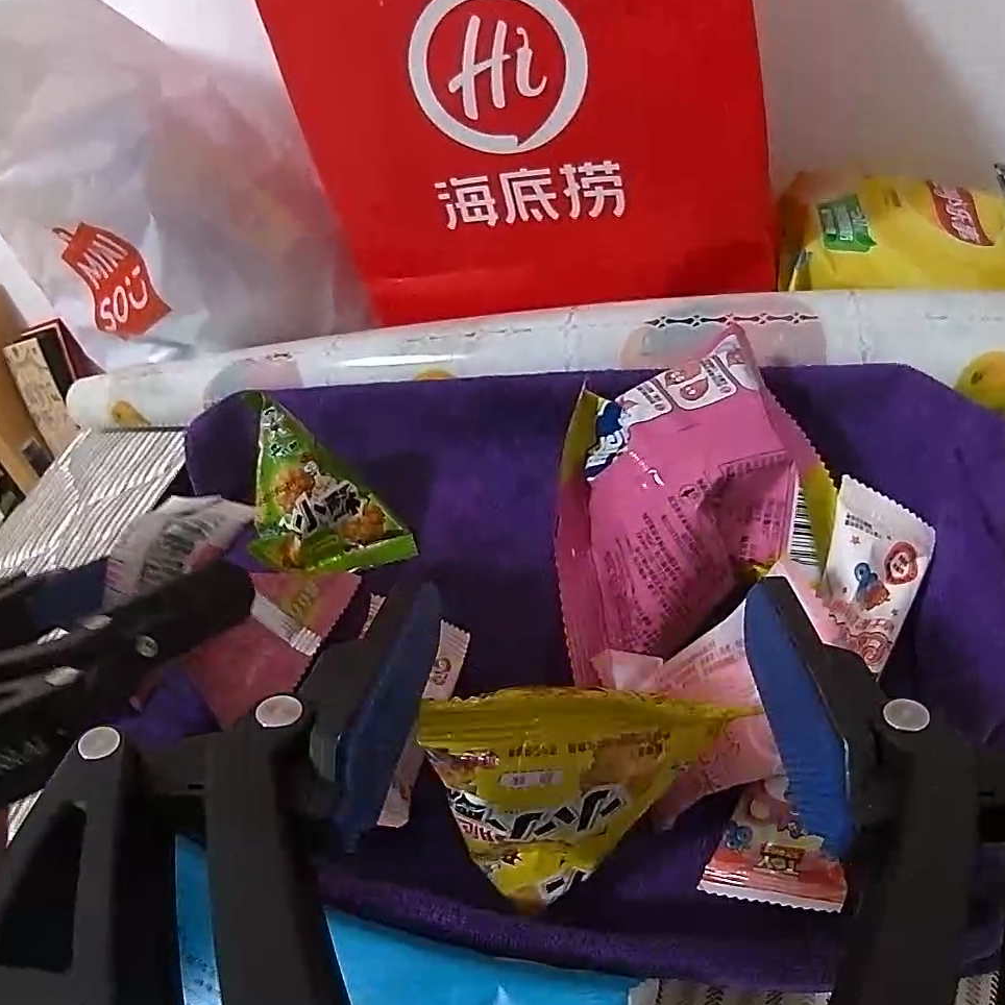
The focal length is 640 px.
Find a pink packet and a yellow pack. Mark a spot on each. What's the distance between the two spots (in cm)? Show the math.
Pink packet: at (681, 473), depth: about 17.2 cm
Yellow pack: at (883, 234), depth: about 28.6 cm
Gap across the image: about 16.2 cm
Depth gap = 28.6 - 17.2 = 11.4 cm
Straight-line distance = sqrt(gap across the image^2 + depth gap^2) = sqrt(16.2^2 + 11.4^2) = 19.8 cm
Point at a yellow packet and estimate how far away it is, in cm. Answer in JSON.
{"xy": [547, 775], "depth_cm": 11.7}
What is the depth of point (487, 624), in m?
0.215
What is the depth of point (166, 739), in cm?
18.6
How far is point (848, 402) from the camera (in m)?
0.230
